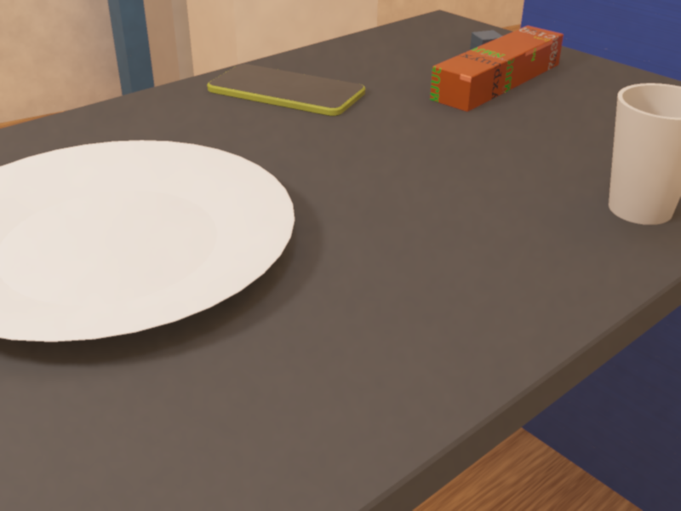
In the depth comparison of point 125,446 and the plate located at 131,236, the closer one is point 125,446.
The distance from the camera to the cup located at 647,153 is 556 mm.
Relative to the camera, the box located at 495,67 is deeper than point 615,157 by 191 mm.
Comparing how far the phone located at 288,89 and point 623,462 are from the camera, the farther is point 623,462.
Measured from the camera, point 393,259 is 549 mm away.
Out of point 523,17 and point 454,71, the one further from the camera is point 523,17.
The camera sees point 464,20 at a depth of 1019 mm.
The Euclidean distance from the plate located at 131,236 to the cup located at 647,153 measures 371 mm.
